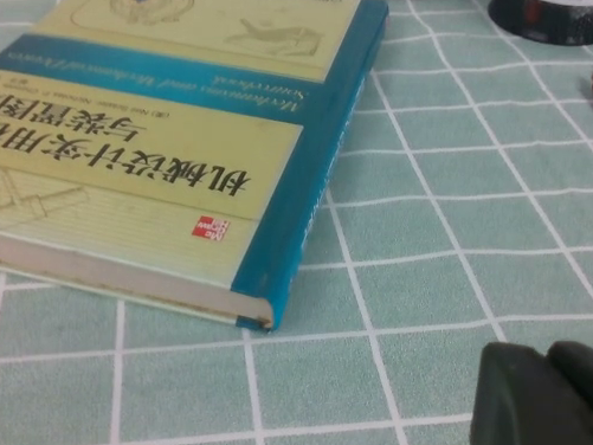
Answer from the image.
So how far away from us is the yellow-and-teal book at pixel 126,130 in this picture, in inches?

Roughly 13.4 in.

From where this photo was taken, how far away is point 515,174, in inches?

Approximately 14.5 in.

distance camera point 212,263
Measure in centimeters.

Roughly 27.8 cm.

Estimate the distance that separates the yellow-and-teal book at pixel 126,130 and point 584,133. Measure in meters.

Roughly 0.243 m in a straight line.

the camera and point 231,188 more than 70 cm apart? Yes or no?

no

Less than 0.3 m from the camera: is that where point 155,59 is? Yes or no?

no

